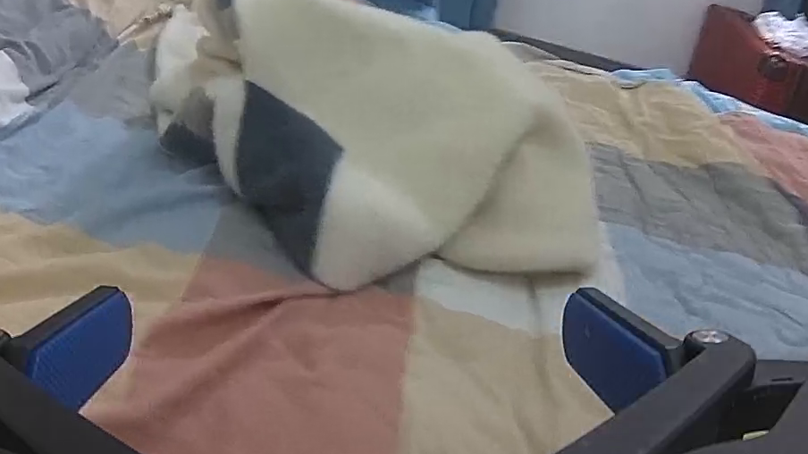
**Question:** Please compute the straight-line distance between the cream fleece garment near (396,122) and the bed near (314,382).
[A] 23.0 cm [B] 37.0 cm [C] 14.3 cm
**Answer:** A

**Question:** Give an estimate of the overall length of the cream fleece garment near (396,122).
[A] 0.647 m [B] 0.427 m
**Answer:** B

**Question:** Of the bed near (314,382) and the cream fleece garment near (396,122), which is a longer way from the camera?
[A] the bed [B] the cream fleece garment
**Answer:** B

